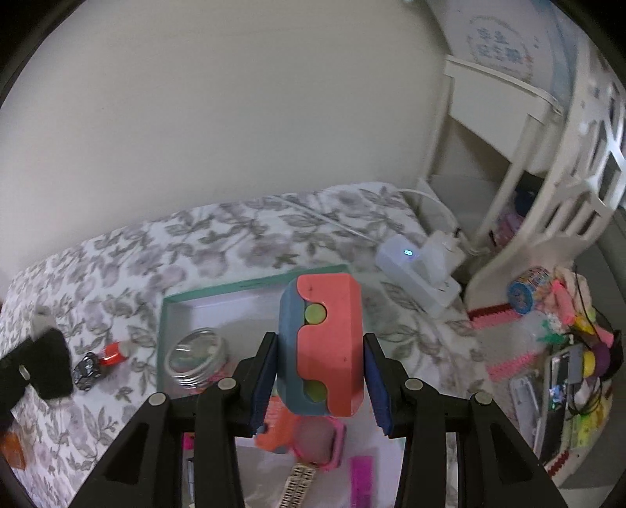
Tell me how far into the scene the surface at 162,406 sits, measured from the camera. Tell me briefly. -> Roughly 0.060m.
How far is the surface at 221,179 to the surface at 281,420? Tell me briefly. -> I'd say 0.383m.
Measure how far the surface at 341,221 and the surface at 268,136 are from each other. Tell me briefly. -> Straight line: 0.187m.
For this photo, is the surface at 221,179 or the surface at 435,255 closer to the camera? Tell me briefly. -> It's the surface at 435,255.
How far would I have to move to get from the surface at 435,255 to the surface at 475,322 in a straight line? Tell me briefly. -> Straight line: 0.128m.
